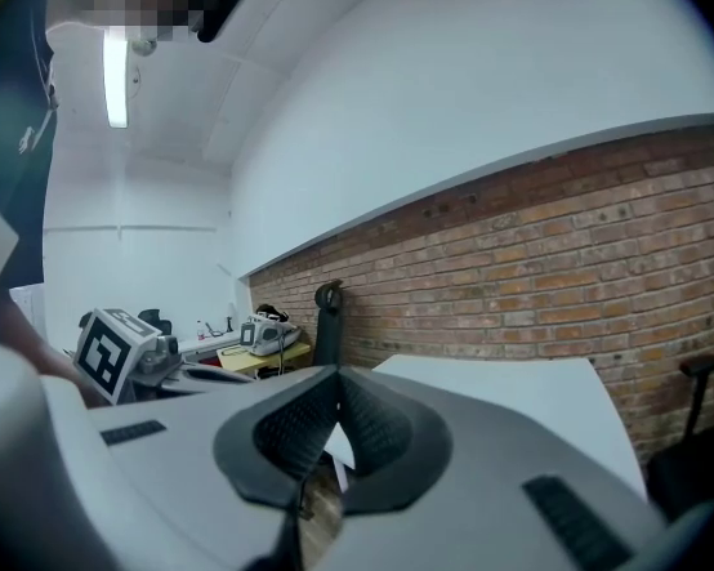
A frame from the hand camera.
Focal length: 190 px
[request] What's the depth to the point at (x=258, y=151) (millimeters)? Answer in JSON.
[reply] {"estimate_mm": 1514}
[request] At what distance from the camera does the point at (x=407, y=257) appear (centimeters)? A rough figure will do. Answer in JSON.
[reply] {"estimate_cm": 84}
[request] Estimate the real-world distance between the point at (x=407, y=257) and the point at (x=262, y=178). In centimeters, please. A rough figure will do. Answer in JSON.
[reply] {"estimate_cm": 146}
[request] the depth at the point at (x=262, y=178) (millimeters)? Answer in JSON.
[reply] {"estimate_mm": 1456}
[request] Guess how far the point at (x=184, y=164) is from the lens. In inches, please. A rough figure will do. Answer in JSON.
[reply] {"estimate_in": 67}
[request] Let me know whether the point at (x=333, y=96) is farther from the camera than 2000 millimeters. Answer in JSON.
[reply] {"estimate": false}
